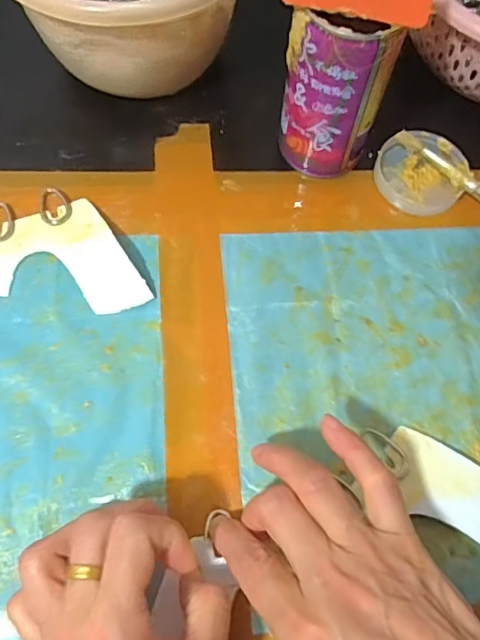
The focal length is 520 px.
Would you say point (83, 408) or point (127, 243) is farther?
point (127, 243)

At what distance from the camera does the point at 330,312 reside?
0.344 metres

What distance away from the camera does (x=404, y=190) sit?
377mm

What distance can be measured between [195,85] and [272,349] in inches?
8.95

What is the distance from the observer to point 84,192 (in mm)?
371

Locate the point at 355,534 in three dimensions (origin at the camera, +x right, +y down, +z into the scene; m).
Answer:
(0.051, 0.095, 0.233)

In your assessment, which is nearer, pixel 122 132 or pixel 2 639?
pixel 2 639

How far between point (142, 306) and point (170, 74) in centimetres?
17.3

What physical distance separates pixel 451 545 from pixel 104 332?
0.238 meters

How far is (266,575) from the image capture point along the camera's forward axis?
0.238 meters

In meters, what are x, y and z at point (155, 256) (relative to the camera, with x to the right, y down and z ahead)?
(-0.058, -0.043, 0.354)

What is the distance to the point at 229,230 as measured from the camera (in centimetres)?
36.3

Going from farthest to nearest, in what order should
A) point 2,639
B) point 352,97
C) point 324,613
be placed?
point 352,97 → point 2,639 → point 324,613

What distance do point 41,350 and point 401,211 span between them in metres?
0.264

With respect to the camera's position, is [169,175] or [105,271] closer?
[105,271]

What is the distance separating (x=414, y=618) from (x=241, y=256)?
0.749 feet

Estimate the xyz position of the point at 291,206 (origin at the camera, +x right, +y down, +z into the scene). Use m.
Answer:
(0.038, -0.083, 0.375)

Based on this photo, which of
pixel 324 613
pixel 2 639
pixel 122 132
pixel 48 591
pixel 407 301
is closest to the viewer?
pixel 324 613

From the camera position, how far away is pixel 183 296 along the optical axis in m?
0.344

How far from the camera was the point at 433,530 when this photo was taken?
29.3cm

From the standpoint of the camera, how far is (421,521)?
294 millimetres

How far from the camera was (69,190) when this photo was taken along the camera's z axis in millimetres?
370

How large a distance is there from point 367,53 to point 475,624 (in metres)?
0.283
